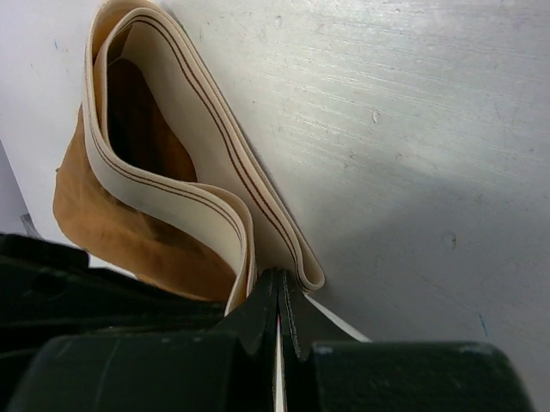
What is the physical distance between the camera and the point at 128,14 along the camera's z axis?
0.133 m

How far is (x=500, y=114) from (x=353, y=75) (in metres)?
0.040

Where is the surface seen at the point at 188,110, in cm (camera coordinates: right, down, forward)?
(-4.0, -4.4, 14.5)

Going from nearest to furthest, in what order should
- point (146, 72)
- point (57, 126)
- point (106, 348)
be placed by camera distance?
point (106, 348)
point (146, 72)
point (57, 126)

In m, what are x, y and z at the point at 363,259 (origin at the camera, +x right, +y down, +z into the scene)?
(0.029, 0.017, 0.121)

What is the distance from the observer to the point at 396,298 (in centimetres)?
11.8

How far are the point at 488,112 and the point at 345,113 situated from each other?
0.128 ft

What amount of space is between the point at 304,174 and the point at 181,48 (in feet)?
0.236

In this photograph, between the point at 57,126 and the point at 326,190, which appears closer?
the point at 326,190

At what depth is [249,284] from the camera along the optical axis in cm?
12.7

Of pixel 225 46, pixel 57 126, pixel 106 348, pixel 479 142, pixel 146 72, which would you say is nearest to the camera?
pixel 106 348

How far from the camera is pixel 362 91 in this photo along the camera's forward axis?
0.098 metres

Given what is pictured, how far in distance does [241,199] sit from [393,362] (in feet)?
0.370

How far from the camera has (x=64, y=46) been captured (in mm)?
225

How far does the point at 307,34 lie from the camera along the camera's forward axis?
0.339ft

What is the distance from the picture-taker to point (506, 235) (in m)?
0.086

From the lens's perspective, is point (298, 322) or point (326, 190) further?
point (326, 190)

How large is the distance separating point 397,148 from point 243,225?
0.063 m

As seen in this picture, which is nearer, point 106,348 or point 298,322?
point 106,348

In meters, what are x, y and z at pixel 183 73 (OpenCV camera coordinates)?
(-0.040, -0.057, 0.138)

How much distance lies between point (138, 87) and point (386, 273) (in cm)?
13.6

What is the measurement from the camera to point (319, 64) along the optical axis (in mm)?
104

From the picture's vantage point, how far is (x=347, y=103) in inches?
4.04
